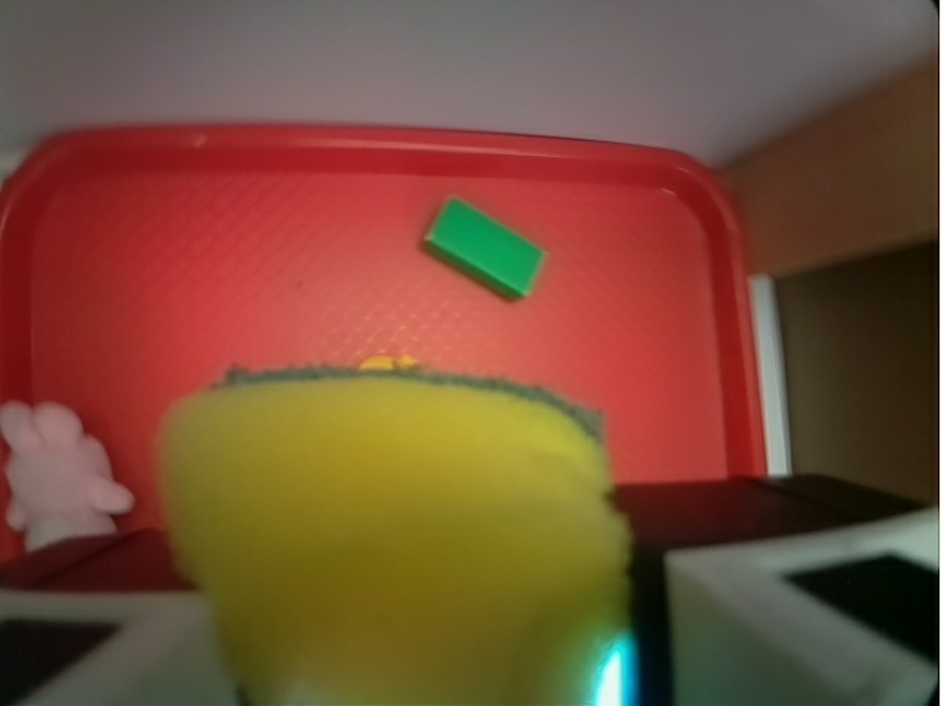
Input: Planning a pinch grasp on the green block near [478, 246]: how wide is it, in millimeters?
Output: approximately 30 millimeters
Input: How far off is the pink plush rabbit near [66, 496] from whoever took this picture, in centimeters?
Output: approximately 18.6 centimeters
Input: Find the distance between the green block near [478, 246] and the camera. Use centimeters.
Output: approximately 24.7 centimeters
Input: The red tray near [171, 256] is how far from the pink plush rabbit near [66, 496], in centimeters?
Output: approximately 11.5 centimeters
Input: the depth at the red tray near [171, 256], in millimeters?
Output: approximately 226 millimeters
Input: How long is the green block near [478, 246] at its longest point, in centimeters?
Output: approximately 6.0 centimeters
